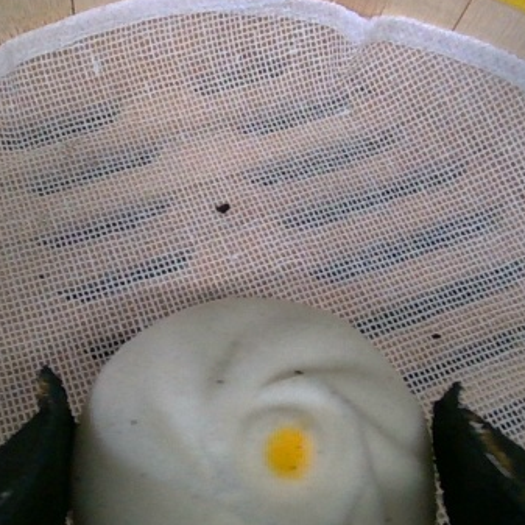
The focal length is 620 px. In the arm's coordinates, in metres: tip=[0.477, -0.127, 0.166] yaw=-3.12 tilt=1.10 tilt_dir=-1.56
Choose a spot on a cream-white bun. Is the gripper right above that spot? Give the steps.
Cream-white bun: at (248, 475)
Spot straight below the gripper: (246, 418)
Offset right in the picture ≈ -0.003 m
Offset up in the picture ≈ -0.015 m
Picture right, in the arm's axes = (cos(yaw), sin(yaw)) = (cos(-3.12), sin(-3.12)) = (-1.000, -0.022)
Picture up, in the arm's axes = (-sin(yaw), cos(yaw)) = (0.022, -1.000)
Move = offset right · picture right + offset up · picture up = -0.003 · (-1.000, -0.022) + (-0.015) · (0.022, -1.000) = (0.003, 0.015) m
Goal = tip + move = (0.477, -0.127) + (0.003, 0.015) = (0.480, -0.112) m
Length of the move = √(0.003² + 0.015²) = 0.015 m
Lined up (within 0.02 m)? 0.015 < 0.02, so yes
